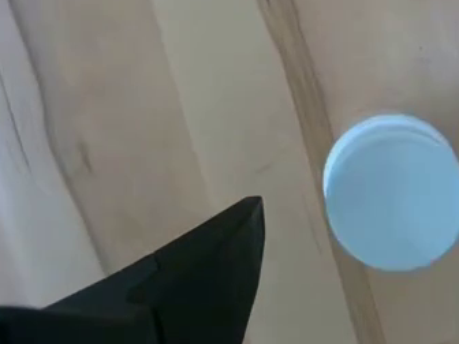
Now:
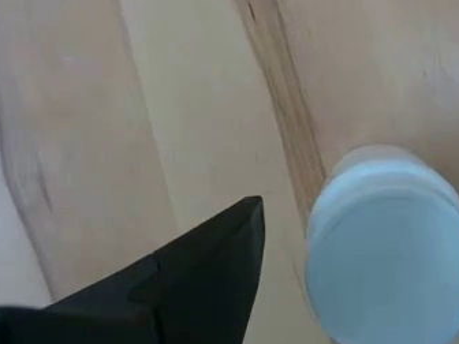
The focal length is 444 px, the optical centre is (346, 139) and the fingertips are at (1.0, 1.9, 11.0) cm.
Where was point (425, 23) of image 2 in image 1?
[419, 2]
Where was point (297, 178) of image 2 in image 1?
[309, 140]
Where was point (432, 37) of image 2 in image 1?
[425, 14]
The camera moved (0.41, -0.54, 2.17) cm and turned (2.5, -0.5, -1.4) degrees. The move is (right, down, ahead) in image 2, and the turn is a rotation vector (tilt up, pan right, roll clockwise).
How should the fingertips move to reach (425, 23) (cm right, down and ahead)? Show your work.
Match in image 1: (419, 2)
Lens distortion: small
With the camera's turn undone = (419, 2) rotated by (-2.5, 0.5, 1.4) degrees = (425, 25)
Shift in y = 25 - 23 = 2 px, too small to triangulate
Estimated depth ≈ 15.2 cm
Right of the camera = (x - centre x) × depth / focal length = (425 - 346) × 15.2 / 444 = 2.7 cm
Down from the camera = (y - centre y) × depth / focal length = (23 - 139) × 15.2 / 444 = -4.0 cm
Offset = (right, down, depth) - fingertips = (2.7, -4.0, 15.2) - (1.0, 1.9, 11.0) = (1.7, -5.9, 4.2) cm
Would the fingertips close on that exact spot? no
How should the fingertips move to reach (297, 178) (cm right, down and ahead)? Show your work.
Match in image 1: (309, 140)
Lens distortion: small
With the camera's turn undone = (309, 140) rotated by (-2.5, 0.5, 1.4) degrees = (313, 159)
Shift in y = 159 - 178 = -19 px
Pixels from centre = 159 - 139 = 20 px
Depth = (focal length × move down - pixels from centre × move ahead) / shift = (444 × (-0.54) - 20 × 2.17) / (-19) = (-239.76 - 43.4) / (-19) = -283.16 / (-19) = 14.9 cm
Right of the camera = (x - centre x) × depth / focal length = (297 - 346) × 14.9 / 444 = -1.6 cm
Down from the camera = (y - centre y) × depth / focal length = (178 - 139) × 14.9 / 444 = 1.3 cm
Offset = (right, down, depth) - fingertips = (-1.6, 1.3, 14.9) - (1.0, 1.9, 11.0) = (-2.6, -0.6, 3.9) cm
Would the fingertips close on that exact spot? no
